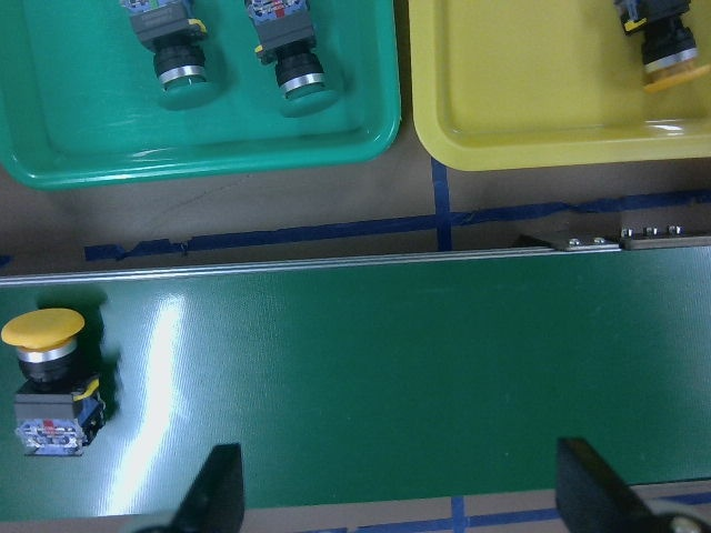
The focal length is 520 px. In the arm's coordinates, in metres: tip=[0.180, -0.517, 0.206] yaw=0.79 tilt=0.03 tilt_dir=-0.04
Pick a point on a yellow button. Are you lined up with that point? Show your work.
Yellow button: pixel (46, 328)
Going straight down, the gripper lands at: (374, 333)
Error right in the image: about -0.179 m
Error up in the image: about 0.013 m
Image right, in the arm's axes = (cos(yaw), sin(yaw)) = (cos(0.79), sin(0.79)) = (0.704, 0.710)
Image up, in the arm's axes = (-sin(yaw), cos(yaw)) = (-0.710, 0.704)
Move = error right * image right + error up * image up = -0.179 * (0.704, 0.710) + 0.013 * (-0.710, 0.704) = (-0.135, -0.118) m
Target = tip + move = (0.180, -0.517) + (-0.135, -0.118) = (0.045, -0.635) m
Distance to move = sqrt((-0.135)^2 + (-0.118)^2) = 0.179 m
Lined up (within 0.02 m)? 0.179 >= 0.02, so no
